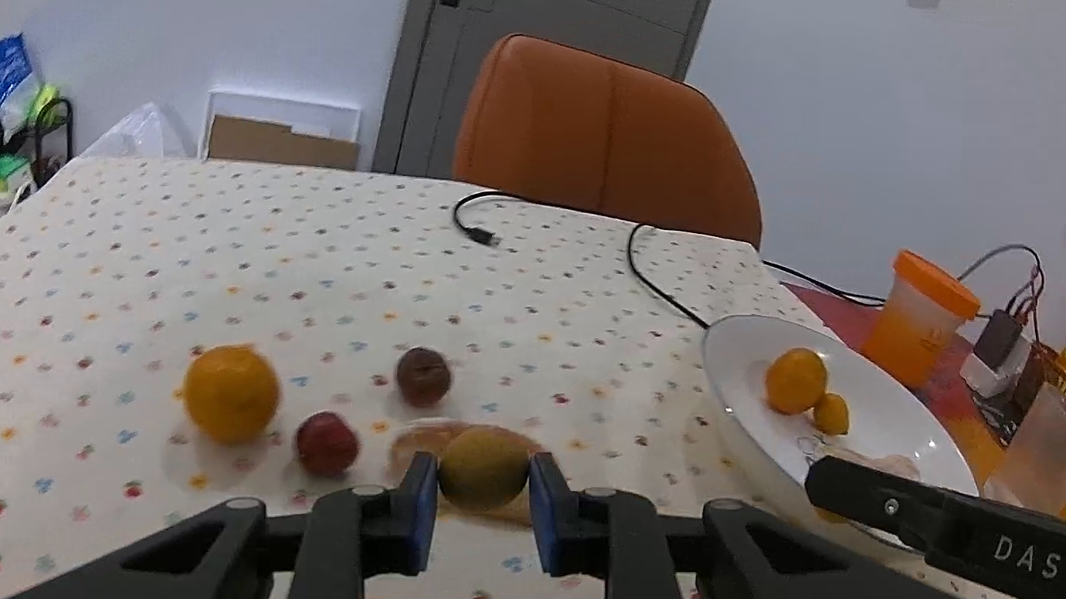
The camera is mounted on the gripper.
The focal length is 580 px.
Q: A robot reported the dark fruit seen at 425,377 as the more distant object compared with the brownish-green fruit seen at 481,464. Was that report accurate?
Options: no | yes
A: yes
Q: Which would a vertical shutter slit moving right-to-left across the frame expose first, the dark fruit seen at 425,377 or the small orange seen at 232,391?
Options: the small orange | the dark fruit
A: the dark fruit
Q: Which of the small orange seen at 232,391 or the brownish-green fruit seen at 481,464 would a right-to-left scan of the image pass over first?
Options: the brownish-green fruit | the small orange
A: the brownish-green fruit
